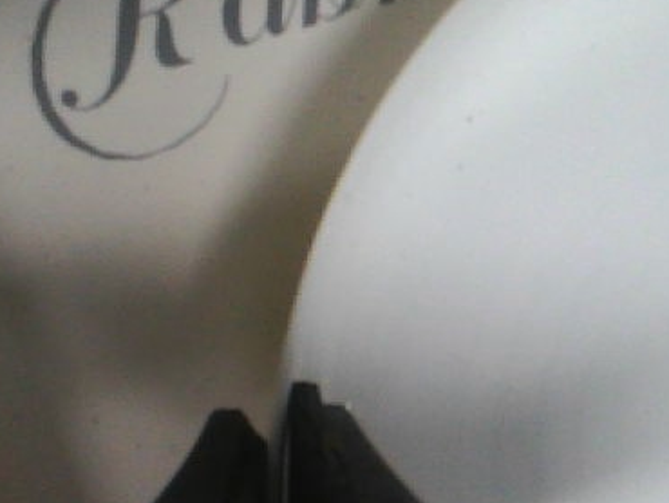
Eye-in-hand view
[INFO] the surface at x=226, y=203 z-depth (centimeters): 13.5
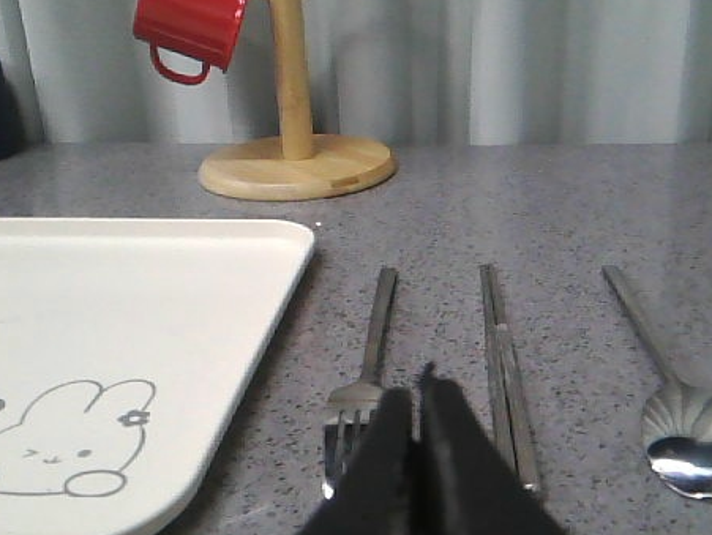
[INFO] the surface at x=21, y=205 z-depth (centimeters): 55.0
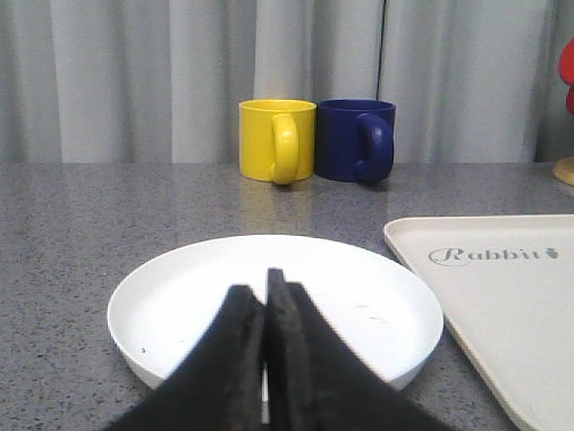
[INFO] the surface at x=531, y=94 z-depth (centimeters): 68.5
